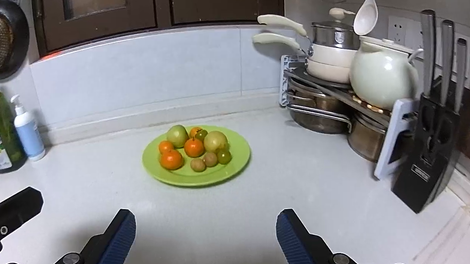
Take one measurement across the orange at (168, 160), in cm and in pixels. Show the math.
True size ≈ 4.5 cm
Edges: (159, 160), (183, 160)
Apparent size = 183 - 159 = 24 px
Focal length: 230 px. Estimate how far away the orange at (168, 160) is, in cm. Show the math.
Distance = focal length × true size / apparent size = 230 × 4.5 / 24 = 43.1 cm
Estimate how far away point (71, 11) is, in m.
0.50
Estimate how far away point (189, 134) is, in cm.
53.3
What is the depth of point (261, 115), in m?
0.66
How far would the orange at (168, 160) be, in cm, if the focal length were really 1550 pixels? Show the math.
Distance = focal length × true size / apparent size = 1550 × 4.5 / 24 = 290.6 cm
